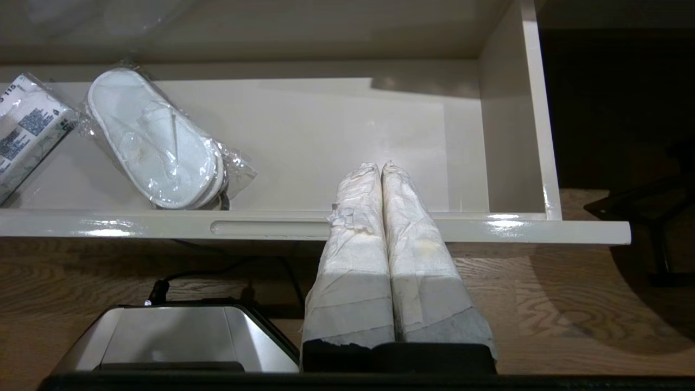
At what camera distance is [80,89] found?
21.55 inches

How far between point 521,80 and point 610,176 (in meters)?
0.675

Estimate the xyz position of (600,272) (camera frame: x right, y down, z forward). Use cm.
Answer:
(59.1, 18.1, 81.9)

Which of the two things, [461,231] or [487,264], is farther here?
[487,264]

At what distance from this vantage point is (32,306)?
2.774 ft

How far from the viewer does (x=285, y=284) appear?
32.88 inches

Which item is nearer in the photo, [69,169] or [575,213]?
[69,169]

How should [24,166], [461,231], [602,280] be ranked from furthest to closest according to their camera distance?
[602,280] → [24,166] → [461,231]

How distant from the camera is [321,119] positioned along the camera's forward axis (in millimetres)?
520

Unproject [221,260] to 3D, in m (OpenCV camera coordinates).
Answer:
(-0.308, 0.158, 0.856)

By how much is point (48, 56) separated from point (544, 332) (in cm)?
107.1

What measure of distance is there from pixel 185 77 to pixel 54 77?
215mm

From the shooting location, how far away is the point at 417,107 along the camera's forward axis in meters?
0.518

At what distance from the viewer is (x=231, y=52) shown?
1.720 feet

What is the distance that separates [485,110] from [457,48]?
0.097 m

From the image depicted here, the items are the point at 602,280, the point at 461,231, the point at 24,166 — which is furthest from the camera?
the point at 602,280

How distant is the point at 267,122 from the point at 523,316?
699mm

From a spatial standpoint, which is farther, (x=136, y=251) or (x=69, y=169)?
(x=136, y=251)

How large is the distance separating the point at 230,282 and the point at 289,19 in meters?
0.617

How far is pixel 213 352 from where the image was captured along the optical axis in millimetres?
572

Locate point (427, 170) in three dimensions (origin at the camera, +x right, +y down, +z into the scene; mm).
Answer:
(110, -35, 495)

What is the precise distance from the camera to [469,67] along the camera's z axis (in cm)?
52.6

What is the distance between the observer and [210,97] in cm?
53.5
